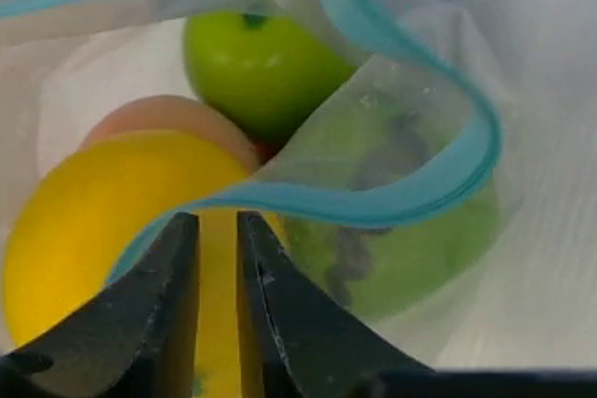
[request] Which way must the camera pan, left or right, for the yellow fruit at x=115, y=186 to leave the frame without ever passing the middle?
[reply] right
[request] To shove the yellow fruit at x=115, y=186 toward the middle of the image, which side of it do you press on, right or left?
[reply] left
